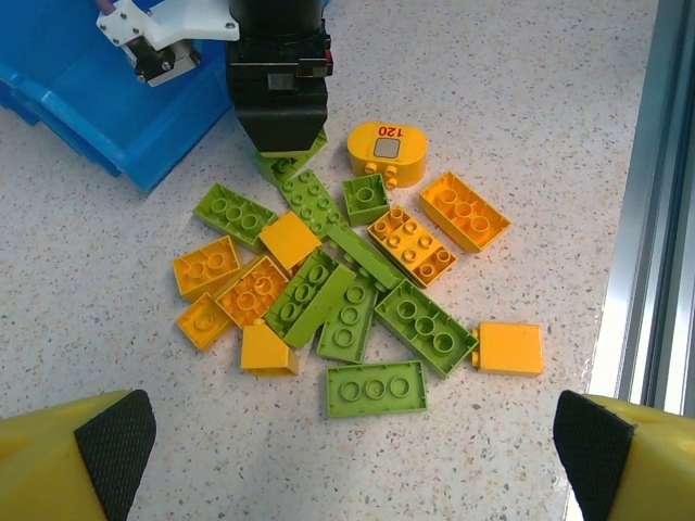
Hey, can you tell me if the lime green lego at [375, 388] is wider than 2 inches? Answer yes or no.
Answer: no
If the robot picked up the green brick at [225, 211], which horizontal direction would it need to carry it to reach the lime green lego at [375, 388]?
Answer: right
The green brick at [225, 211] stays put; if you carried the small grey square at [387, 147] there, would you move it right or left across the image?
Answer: left
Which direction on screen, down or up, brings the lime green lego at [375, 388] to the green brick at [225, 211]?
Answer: up
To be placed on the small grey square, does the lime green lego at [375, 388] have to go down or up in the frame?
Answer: up
